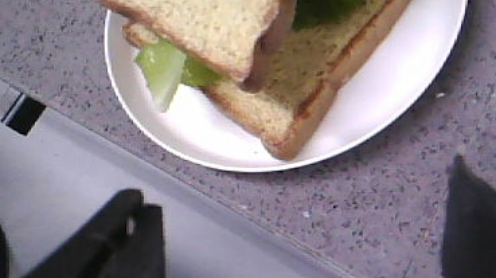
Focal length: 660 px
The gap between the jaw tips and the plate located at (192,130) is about 208 millimetres.
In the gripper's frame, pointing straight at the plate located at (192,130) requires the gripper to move down.
